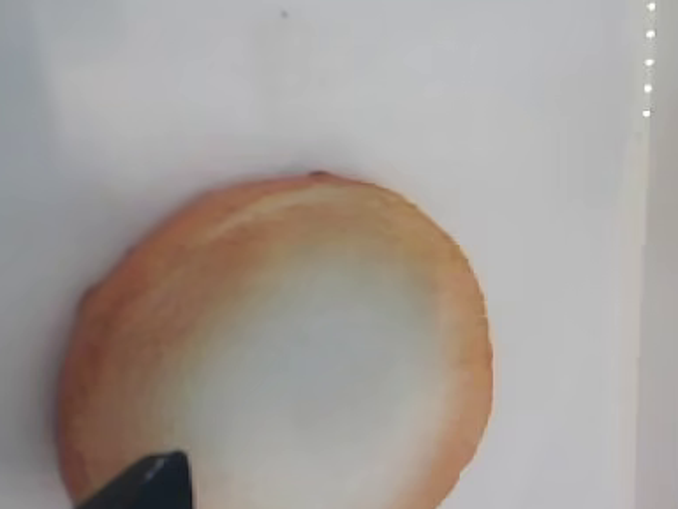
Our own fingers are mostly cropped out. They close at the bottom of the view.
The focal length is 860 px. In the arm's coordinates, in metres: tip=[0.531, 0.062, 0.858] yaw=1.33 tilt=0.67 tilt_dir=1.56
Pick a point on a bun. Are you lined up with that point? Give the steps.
Bun: at (293, 337)
Spot straight below the gripper: (245, 379)
Offset right in the picture ≈ 0.010 m
Offset up in the picture ≈ 0.007 m
Picture right, in the arm's axes = (cos(yaw), sin(yaw)) = (cos(1.33), sin(1.33)) = (0.238, 0.971)
Picture up, in the arm's axes = (-sin(yaw), cos(yaw)) = (-0.971, 0.238)
Move = offset right · picture right + offset up · picture up = 0.010 · (0.238, 0.971) + 0.007 · (-0.971, 0.238) = (-0.004, 0.011) m
Target = tip + move = (0.531, 0.062) + (-0.004, 0.011) = (0.527, 0.073) m
Distance to move = √((-0.004)² + 0.011²) = 0.012 m
Lined up (within 0.02 m)? 0.012 < 0.02, so yes
